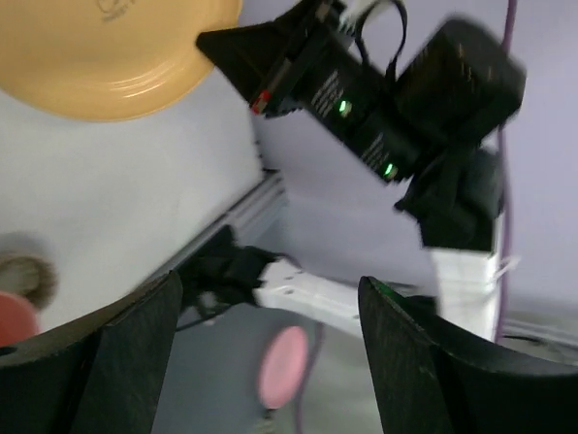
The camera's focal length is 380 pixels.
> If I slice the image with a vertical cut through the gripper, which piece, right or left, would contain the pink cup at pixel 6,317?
left
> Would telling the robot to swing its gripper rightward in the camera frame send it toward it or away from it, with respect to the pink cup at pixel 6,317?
away from it
